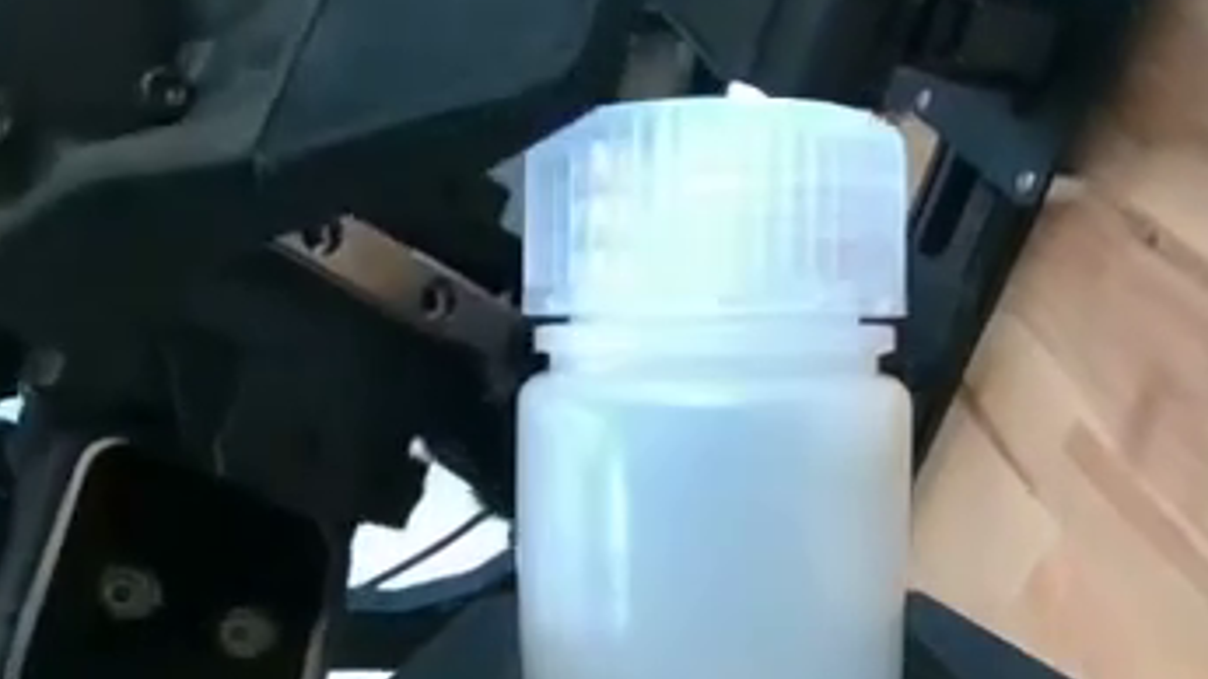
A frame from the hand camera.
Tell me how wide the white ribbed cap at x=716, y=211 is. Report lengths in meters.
0.017 meters or so.
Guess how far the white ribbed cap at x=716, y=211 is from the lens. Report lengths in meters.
Roughly 0.089 meters.
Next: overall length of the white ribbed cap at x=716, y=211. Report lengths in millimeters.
Probably 31 millimeters.
